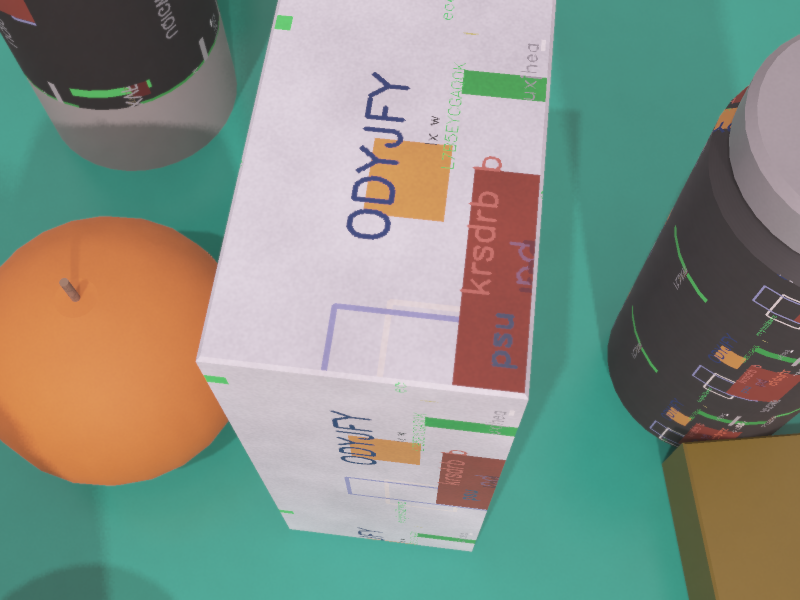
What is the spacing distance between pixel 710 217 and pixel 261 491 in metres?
0.175

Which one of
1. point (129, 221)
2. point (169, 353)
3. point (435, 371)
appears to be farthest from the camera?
point (129, 221)

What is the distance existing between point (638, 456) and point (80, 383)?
183 mm

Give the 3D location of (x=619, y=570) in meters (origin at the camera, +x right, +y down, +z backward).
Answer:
(0.071, 0.088, -0.305)

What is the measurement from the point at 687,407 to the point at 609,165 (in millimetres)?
120

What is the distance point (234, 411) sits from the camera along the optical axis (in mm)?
196

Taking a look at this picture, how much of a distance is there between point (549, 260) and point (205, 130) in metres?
0.143

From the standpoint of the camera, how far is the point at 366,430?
0.645ft

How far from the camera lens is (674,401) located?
28.9cm

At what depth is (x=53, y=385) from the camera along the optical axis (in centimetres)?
25.7

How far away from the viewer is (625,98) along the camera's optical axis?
38.4 centimetres

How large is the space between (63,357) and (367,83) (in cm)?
12.1

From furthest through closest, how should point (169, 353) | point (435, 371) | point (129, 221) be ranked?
point (129, 221)
point (169, 353)
point (435, 371)

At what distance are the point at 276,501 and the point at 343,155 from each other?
0.409 ft

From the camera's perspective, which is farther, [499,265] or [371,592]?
[371,592]

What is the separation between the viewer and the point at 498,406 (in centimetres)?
17.2

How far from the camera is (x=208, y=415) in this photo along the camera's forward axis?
0.279m

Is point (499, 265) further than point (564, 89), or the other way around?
point (564, 89)

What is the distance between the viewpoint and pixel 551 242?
0.356 metres

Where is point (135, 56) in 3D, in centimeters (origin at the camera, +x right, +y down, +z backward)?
(-8.8, -8.1, -31.3)

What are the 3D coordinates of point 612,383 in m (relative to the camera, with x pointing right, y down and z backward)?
(0.075, 0.030, -0.332)

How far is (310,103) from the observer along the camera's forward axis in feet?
0.633
